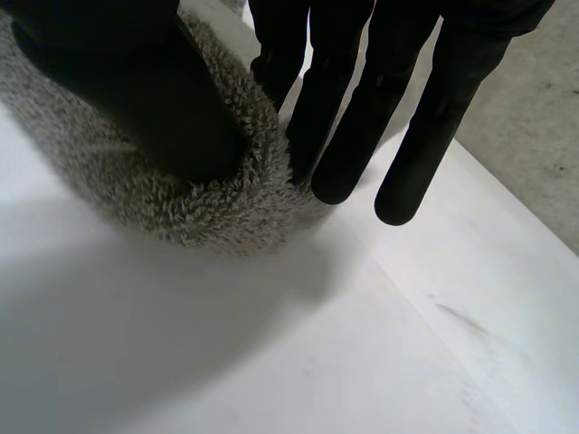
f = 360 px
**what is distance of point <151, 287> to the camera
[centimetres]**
11.5 cm.

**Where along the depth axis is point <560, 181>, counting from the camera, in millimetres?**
577 mm.

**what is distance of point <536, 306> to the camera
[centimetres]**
29.6 cm.

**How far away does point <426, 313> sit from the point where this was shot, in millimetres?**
196 mm.

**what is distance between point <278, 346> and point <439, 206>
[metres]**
0.252 m.

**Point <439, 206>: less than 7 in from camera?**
No.

